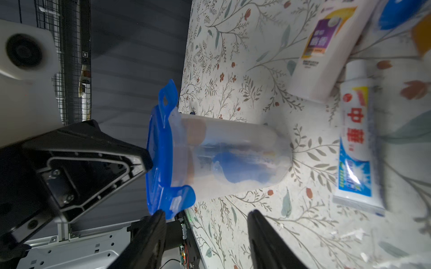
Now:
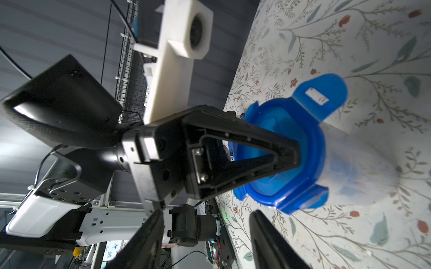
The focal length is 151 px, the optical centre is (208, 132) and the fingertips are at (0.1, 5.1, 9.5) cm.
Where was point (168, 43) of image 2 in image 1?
out of view
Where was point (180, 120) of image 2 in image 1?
[19, 146]
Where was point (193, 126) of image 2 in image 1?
[36, 151]
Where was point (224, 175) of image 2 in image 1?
[92, 191]
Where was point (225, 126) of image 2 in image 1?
[73, 146]
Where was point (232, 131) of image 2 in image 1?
[81, 149]
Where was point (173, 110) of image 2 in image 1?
[26, 134]
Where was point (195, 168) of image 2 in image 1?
[52, 192]
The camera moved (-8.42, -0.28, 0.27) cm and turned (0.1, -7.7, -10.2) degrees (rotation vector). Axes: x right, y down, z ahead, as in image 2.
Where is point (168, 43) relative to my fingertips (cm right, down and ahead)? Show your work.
Same point in image 1: out of view, so can't triangulate
Depth by eye: about 10.1 cm
Right of the camera: about -2.7 cm
Down from the camera: about -5.5 cm
Offset = (right, down, depth) - fingertips = (-2.7, -5.5, 10.1) - (0.1, 5.1, 9.5) = (-2.8, -10.6, 0.6) cm
Is that point where the fingertips would close? no
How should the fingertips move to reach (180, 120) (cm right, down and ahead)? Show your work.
Same point in image 1: (19, 146)
Lens distortion: small
Without the rotation = (19, 146) rotated by (-0.1, 7.7, 10.2) degrees = (64, 117)
Shift in x = 64 - 180 = -116 px
Pixels from centre = 64 - 208 = -144 px
Depth = (focal length * move right - pixels from centre * move ahead) / shift = (151 * (-8.42) - (-144) * 0.27) / (-116) = (-1271.42 - (-38.88)) / (-116) = -1232.54 / (-116) = 10.6 cm
Right of the camera = (x - centre x) * depth / focal length = (180 - 208) * 10.6 / 151 = -2.0 cm
Down from the camera = (y - centre y) * depth / focal length = (120 - 132) * 10.6 / 151 = -0.8 cm
Offset = (right, down, depth) - fingertips = (-2.0, -0.8, 10.6) - (0.1, 5.1, 9.5) = (-2.1, -5.9, 1.1) cm
Is that point where the fingertips would close? no
